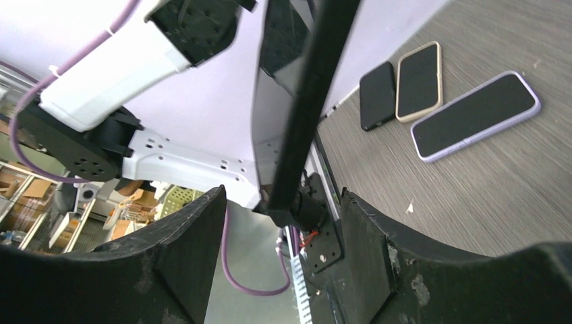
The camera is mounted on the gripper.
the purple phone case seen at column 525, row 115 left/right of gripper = right
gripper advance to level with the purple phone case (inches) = 7
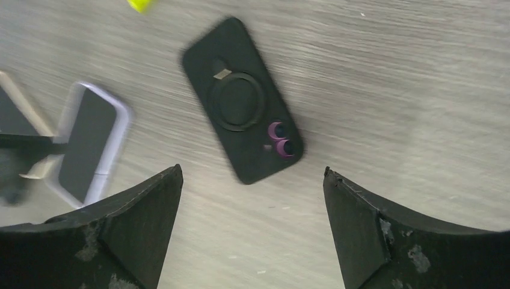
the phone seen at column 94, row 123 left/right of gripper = left
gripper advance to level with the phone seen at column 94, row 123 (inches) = 5
